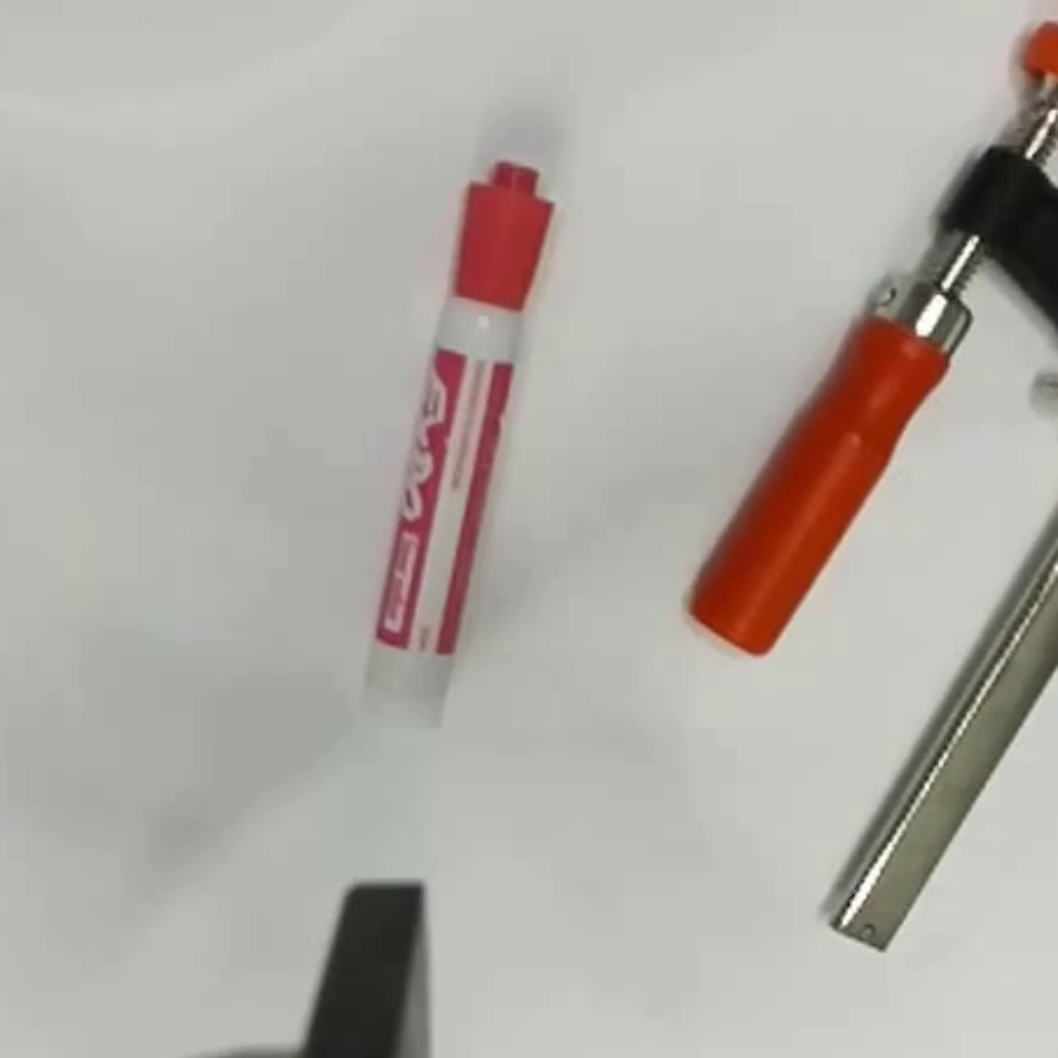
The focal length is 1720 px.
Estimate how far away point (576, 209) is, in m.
0.371
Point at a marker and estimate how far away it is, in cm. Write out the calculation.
Pixel: (450, 462)
Edge pixels: (397, 710), (517, 163)
Size in pixels = √((517 − 397)² + (710 − 163)²) = 560 px
Actual size ≈ 12.2 cm
Depth = focal length × actual size / size in pixels = 1720 × 12.2 / 560 = 37.5 cm
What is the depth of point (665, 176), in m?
0.375
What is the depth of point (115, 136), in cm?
33.7
